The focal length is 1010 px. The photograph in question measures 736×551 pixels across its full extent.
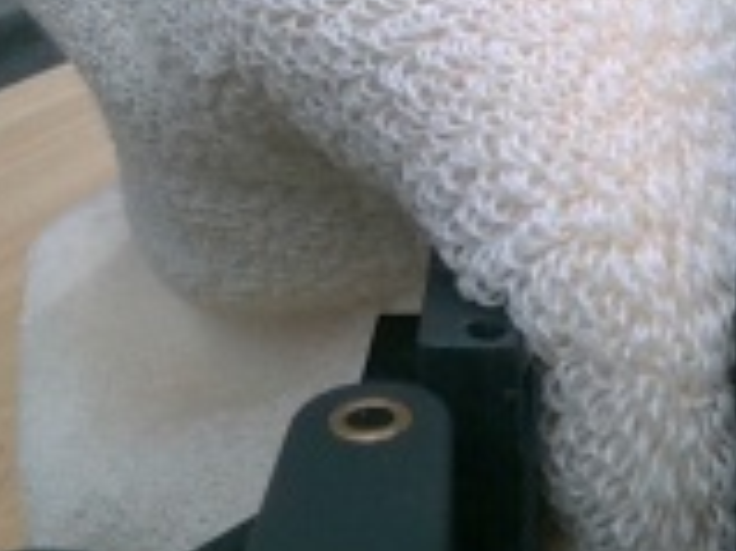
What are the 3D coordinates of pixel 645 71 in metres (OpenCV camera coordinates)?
(0.025, -0.018, 0.086)

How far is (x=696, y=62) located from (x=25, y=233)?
41.7cm

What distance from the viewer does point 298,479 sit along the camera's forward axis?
0.067 metres

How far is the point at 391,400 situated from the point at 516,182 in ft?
0.073

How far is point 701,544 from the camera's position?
83mm

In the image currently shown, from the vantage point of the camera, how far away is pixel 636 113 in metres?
0.085

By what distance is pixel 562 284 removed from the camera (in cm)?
8.3

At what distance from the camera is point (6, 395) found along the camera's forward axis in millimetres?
413

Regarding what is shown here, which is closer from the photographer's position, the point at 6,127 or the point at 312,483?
the point at 312,483

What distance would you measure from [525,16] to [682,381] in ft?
0.112

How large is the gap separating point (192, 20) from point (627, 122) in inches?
1.60

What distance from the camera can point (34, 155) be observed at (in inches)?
19.59

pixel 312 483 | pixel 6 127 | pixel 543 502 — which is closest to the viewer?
pixel 312 483

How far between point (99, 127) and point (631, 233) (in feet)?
1.504

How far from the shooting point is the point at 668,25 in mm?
88

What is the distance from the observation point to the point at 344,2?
0.282 ft

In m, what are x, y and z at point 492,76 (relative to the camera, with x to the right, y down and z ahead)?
(0.011, -0.017, 0.085)

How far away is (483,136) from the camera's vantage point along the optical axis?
0.085m

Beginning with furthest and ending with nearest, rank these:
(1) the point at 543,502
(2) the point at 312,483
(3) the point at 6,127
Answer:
1. (3) the point at 6,127
2. (1) the point at 543,502
3. (2) the point at 312,483

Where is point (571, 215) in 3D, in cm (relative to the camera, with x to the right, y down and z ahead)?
(1.7, -0.5, 8.3)
